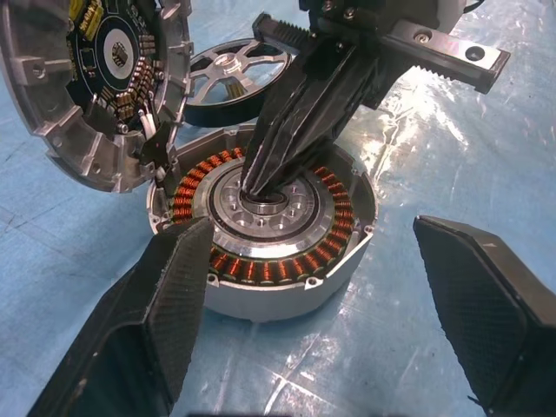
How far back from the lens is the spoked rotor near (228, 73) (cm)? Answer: That's 22.2cm.
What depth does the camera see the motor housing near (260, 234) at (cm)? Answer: It's about 12.7cm away.
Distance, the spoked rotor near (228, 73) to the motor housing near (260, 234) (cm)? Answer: It's about 13.9cm.
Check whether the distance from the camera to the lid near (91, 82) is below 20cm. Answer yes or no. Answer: Yes.
